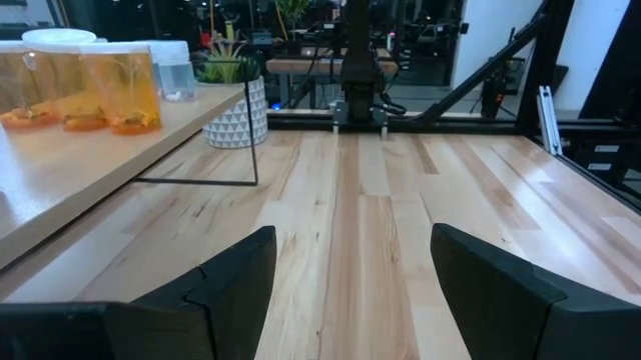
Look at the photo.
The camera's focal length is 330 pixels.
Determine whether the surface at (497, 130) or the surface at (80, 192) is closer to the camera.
surface at (80, 192)
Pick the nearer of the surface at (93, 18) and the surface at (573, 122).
surface at (573, 122)
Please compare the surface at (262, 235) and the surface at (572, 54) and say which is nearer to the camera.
surface at (262, 235)
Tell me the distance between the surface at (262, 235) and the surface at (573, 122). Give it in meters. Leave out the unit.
0.848
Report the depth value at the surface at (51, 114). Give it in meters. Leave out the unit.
0.281
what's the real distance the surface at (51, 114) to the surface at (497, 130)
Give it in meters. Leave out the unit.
0.755
